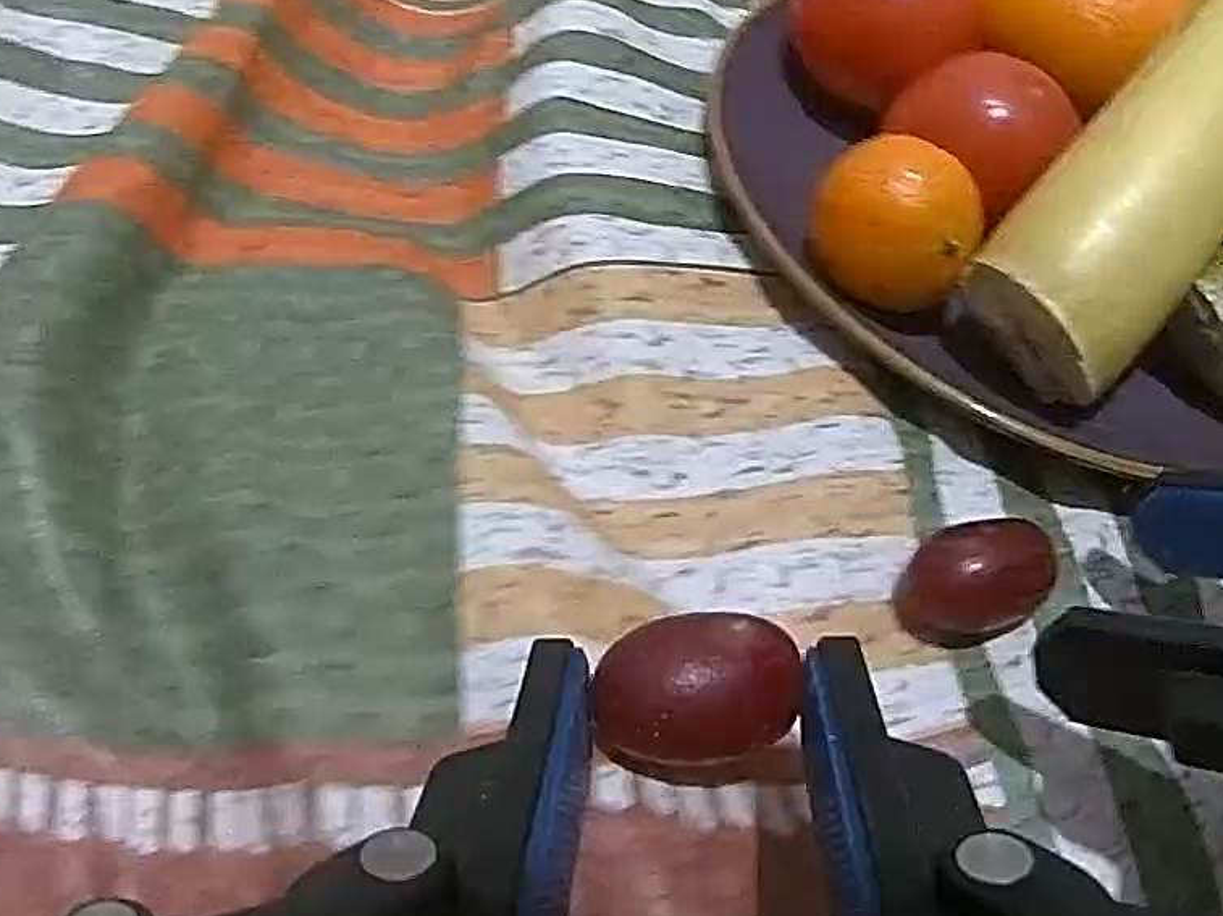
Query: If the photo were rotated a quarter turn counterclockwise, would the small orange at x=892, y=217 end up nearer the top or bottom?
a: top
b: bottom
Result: a
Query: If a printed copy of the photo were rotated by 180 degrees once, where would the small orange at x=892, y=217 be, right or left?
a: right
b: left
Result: b
